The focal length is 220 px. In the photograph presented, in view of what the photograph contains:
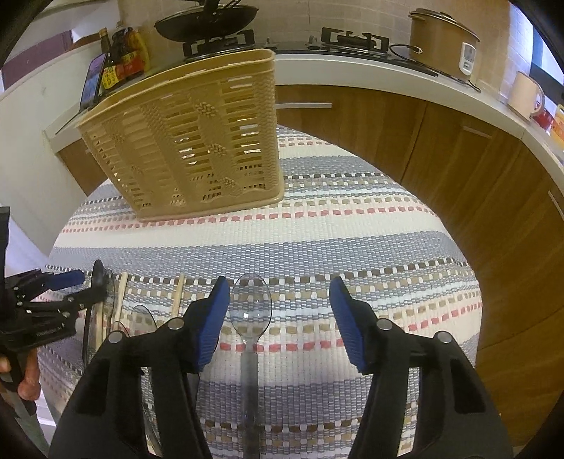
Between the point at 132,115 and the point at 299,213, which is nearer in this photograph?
the point at 132,115

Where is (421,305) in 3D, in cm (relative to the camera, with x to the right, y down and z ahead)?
(13.0, 7.0, 16.2)

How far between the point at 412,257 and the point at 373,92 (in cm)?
32.7

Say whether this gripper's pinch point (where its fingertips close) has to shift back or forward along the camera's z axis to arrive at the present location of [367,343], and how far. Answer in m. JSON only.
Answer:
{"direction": "back", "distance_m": 0.061}

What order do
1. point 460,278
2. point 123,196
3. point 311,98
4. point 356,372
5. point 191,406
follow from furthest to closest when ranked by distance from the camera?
point 311,98 > point 123,196 > point 460,278 > point 356,372 > point 191,406

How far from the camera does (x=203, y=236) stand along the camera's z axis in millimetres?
217

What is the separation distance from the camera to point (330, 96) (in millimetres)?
345

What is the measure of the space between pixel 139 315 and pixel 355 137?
0.488 m

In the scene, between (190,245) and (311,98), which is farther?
(311,98)

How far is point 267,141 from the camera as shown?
0.561 feet

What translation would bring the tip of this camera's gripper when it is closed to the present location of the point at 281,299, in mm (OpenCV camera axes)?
(-1, 22, 48)

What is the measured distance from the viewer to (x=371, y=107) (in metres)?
0.360

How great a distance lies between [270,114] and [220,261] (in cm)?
13.7

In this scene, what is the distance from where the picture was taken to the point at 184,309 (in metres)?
0.173

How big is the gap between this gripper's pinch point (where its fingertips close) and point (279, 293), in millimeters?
54

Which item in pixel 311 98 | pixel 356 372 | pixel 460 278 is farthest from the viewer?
pixel 311 98

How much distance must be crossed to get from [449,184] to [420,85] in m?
0.373

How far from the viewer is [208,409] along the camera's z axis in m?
0.122

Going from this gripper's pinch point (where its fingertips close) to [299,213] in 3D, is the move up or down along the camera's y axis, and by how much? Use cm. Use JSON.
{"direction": "up", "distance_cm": 5.3}

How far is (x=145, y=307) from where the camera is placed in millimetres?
173

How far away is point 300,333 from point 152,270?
160mm

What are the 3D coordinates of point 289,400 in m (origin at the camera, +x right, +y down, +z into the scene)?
(0.006, 0.130, 0.128)

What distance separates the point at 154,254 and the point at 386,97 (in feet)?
1.541

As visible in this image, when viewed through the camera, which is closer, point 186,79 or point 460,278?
point 186,79

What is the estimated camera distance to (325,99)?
13.78 inches

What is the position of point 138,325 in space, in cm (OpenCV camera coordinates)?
(-13.8, 9.2, 16.2)

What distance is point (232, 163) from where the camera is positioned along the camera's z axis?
184 millimetres
